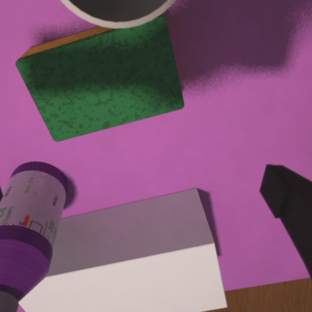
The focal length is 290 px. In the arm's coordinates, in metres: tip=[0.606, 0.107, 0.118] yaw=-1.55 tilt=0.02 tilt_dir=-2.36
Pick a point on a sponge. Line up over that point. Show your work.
Sponge: at (102, 78)
Going straight down, the gripper lands at: (126, 76)
Gap right in the image ≈ -0.017 m
Gap up in the image ≈ -0.001 m
Image right, in the arm's axes = (cos(yaw), sin(yaw)) = (cos(-1.55), sin(-1.55)) = (0.021, -1.000)
Image up, in the arm's axes = (-sin(yaw), cos(yaw)) = (1.000, 0.021)
Move = gap right × image right + gap up × image up = -0.017 × (0.021, -1.000) + (-0.001) × (1.000, 0.021) = (-0.001, 0.017) m
Goal = tip + move = (0.606, 0.107) + (-0.001, 0.017) = (0.605, 0.124) m
Distance to move = √((-0.001)² + 0.017²) = 0.017 m
Lined up to begin with (within 0.02 m)? 0.017 < 0.02, so yes
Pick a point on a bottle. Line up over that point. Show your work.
Bottle: at (19, 237)
Going straight down, the gripper lands at: (126, 76)
Gap right in the image ≈ -0.084 m
Gap up in the image ≈ -0.102 m
Image right, in the arm's axes = (cos(yaw), sin(yaw)) = (cos(-1.55), sin(-1.55)) = (0.021, -1.000)
Image up, in the arm's axes = (-sin(yaw), cos(yaw)) = (1.000, 0.021)
Move = gap right × image right + gap up × image up = -0.084 × (0.021, -1.000) + (-0.102) × (1.000, 0.021) = (-0.104, 0.082) m
Goal = tip + move = (0.606, 0.107) + (-0.104, 0.082) = (0.502, 0.189) m
Distance to move = √((-0.104)² + 0.082²) = 0.132 m
Lined up to begin with (within 0.02 m)? 0.132 ≥ 0.02, so no
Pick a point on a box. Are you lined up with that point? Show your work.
Box: at (133, 261)
Going straight down, the gripper lands at: (126, 76)
Gap right in the image ≈ 0.003 m
Gap up in the image ≈ -0.162 m
Image right, in the arm's axes = (cos(yaw), sin(yaw)) = (cos(-1.55), sin(-1.55)) = (0.021, -1.000)
Image up, in the arm's axes = (-sin(yaw), cos(yaw)) = (1.000, 0.021)
Move = gap right × image right + gap up × image up = 0.003 × (0.021, -1.000) + (-0.162) × (1.000, 0.021) = (-0.162, -0.006) m
Goal = tip + move = (0.606, 0.107) + (-0.162, -0.006) = (0.444, 0.101) m
Distance to move = √((-0.162)² + (-0.006)²) = 0.162 m
Lined up (within 0.02 m)? 0.162 ≥ 0.02, so no
